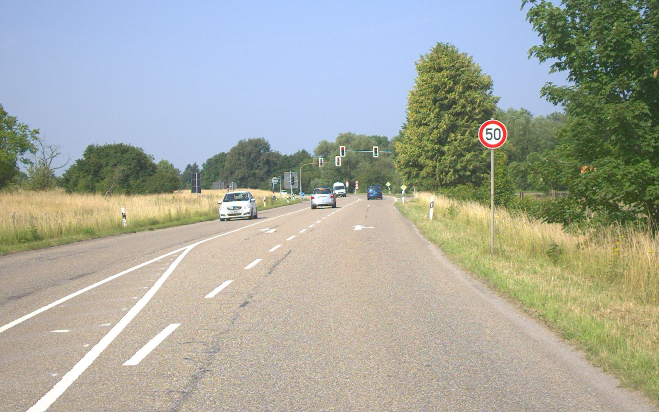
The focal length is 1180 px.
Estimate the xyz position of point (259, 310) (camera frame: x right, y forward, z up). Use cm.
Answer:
(-84, 1463, -134)

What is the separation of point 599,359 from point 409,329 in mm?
2752

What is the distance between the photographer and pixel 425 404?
8414 mm

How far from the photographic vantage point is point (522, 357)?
1075 centimetres

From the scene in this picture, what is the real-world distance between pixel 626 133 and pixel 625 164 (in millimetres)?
602

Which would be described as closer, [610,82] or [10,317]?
[10,317]

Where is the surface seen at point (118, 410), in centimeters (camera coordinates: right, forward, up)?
(-143, 809, -143)

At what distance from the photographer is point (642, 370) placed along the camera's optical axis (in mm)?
9350

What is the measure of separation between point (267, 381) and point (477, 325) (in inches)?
172

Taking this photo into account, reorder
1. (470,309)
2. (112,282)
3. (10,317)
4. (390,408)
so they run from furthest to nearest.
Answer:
1. (112,282)
2. (470,309)
3. (10,317)
4. (390,408)

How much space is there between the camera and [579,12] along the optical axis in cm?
2466

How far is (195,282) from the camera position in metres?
19.1

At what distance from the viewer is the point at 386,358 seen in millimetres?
10686

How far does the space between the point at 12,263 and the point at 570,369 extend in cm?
1739

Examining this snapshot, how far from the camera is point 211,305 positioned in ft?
49.8

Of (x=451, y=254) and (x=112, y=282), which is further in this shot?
(x=451, y=254)

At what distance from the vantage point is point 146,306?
1506cm

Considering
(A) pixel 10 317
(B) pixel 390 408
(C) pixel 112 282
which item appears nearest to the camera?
(B) pixel 390 408

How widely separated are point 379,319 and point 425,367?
139 inches

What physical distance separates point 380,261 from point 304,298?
27.1ft

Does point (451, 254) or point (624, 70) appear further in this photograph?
point (451, 254)

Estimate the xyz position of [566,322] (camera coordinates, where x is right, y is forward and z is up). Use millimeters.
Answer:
(2548, 12524, -1275)

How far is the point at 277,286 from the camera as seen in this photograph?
18126mm
